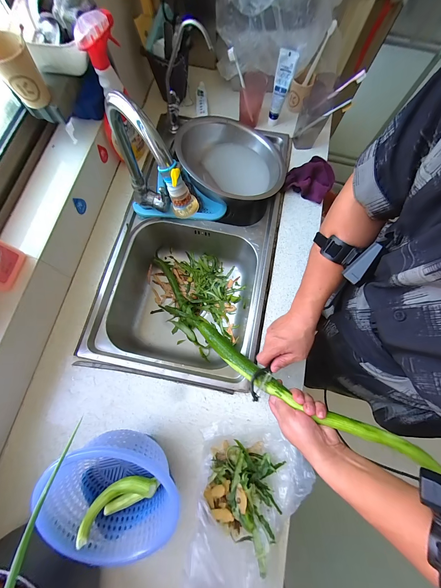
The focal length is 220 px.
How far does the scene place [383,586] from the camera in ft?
1.66

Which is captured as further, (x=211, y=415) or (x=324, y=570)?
(x=324, y=570)

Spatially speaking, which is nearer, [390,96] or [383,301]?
[383,301]

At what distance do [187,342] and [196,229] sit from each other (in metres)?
0.34

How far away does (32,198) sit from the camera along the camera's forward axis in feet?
2.14

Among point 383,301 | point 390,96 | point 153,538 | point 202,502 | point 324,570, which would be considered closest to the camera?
point 383,301

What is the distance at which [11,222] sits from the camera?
25.66 inches

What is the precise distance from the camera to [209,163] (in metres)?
0.72

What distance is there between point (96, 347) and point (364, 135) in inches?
64.06

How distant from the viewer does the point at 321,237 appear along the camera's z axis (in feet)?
1.31

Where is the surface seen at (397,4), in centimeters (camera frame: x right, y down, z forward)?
(58.9, -96.3, 73.8)

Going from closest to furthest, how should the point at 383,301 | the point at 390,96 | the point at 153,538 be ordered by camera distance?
the point at 383,301 → the point at 153,538 → the point at 390,96

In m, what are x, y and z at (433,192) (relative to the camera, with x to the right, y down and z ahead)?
(0.226, -0.108, 0.235)

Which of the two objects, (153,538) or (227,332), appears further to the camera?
(227,332)

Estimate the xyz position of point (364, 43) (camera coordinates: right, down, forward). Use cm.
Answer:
(52.1, -90.4, 80.1)

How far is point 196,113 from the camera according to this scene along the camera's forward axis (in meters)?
0.72

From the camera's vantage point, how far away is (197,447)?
45.9 centimetres

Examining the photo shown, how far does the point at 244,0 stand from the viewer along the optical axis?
53.9 cm

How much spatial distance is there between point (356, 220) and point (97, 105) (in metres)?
0.63

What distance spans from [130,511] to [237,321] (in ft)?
1.58

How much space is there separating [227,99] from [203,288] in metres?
0.65

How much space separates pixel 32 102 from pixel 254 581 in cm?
94.9

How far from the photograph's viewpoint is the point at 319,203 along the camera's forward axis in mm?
625
